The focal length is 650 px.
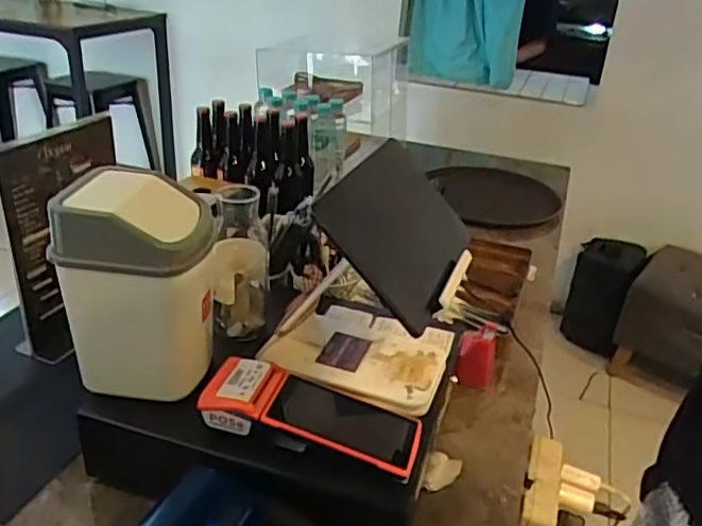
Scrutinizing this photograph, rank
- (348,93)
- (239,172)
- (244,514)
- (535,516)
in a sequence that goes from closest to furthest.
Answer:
(244,514) < (535,516) < (239,172) < (348,93)

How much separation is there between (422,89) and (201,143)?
1342 millimetres

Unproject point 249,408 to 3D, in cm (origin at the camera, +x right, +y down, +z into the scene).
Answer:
(-10.0, 14.3, 63.5)

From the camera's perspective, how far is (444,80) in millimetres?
2688

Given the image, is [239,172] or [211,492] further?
[239,172]

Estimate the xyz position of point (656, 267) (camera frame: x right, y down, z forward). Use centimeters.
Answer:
(117.4, 1.8, 248.1)

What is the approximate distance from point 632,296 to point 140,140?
83.22 inches

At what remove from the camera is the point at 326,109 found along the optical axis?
1436 mm

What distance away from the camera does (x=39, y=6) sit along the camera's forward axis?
2.414 m

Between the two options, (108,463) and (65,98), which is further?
(65,98)

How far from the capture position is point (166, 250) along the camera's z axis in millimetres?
599

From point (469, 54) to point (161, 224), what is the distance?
239.7cm

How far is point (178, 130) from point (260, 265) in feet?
6.258

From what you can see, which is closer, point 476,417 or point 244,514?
point 244,514

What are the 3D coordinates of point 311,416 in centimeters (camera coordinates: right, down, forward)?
(-5.1, 19.8, 83.4)

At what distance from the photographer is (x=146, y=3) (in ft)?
7.221

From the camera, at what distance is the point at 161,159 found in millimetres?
2845

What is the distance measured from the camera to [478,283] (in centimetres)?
116.2

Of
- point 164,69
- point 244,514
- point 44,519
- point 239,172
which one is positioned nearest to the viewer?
point 244,514

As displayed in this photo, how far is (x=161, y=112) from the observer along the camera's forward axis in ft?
8.462

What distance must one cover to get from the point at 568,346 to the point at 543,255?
4.669 ft

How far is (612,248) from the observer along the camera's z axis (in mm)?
2623

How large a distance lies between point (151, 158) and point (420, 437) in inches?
96.19
